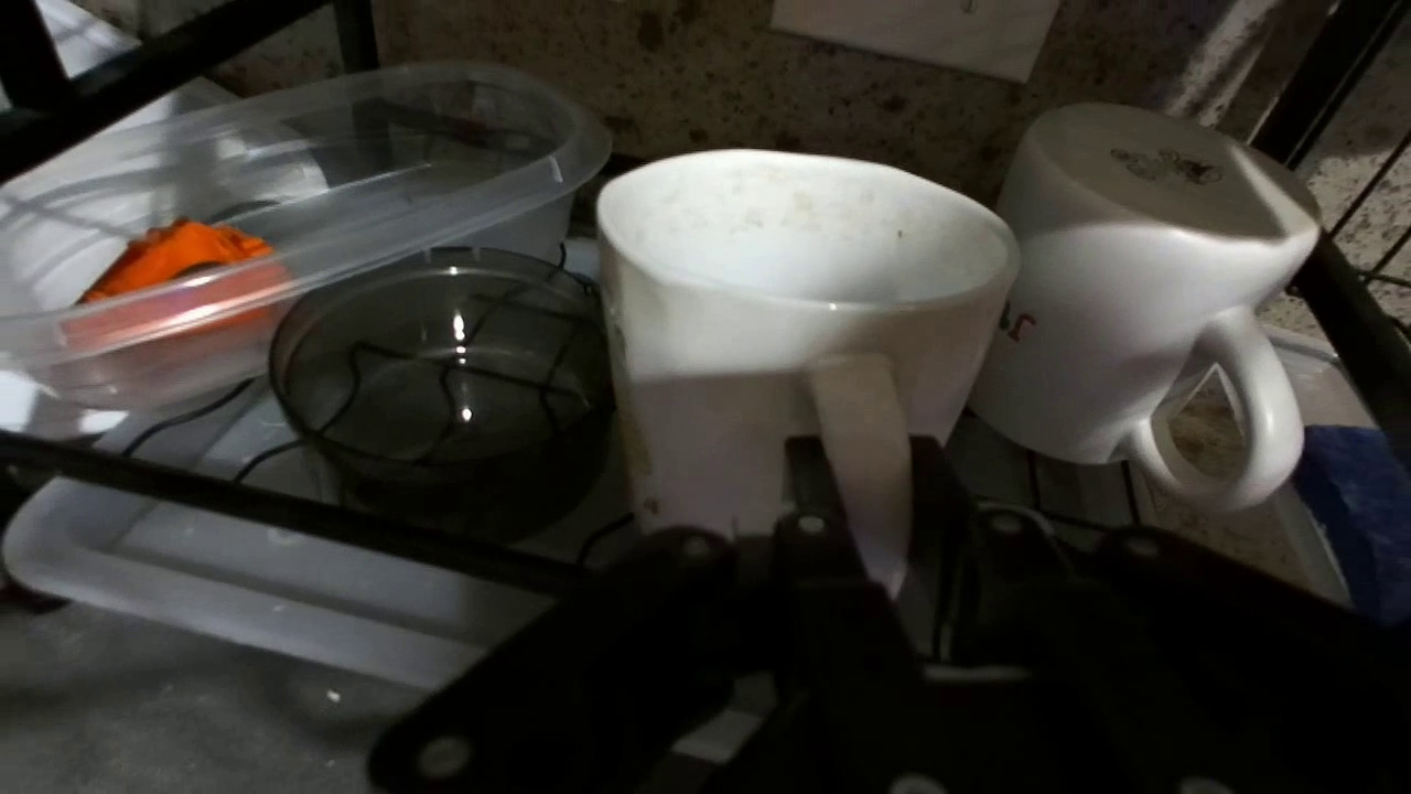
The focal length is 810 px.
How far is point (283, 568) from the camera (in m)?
0.251
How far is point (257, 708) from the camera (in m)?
0.253
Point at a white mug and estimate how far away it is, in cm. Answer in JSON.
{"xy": [1163, 222], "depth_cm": 24.3}
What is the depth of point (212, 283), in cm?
24.9
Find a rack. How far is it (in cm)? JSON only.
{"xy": [66, 108], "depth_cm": 23.8}
